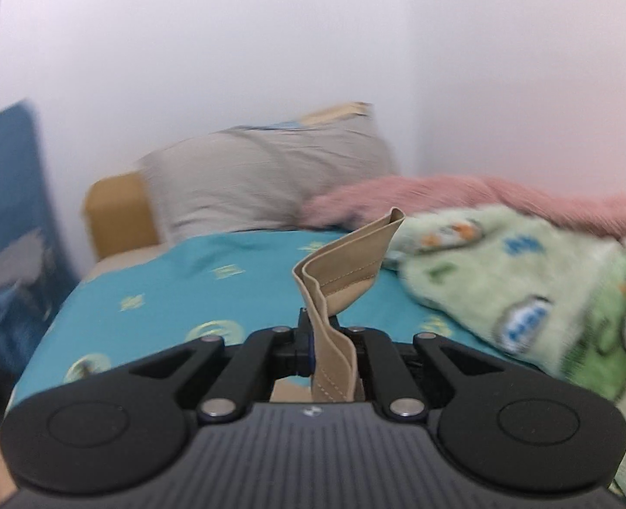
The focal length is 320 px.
At which pixel can you see the pink blanket, and how far away, in inches? -> 460,194, 21 inches
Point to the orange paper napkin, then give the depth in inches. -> Orange paper napkin not found
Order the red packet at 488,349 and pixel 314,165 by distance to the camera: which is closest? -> Not found
Please tell me the depth of pixel 231,89 as seen from the camera. Give it in inches. -> 34
Distance of pixel 401,123 from camera < 100 inches? -> Yes
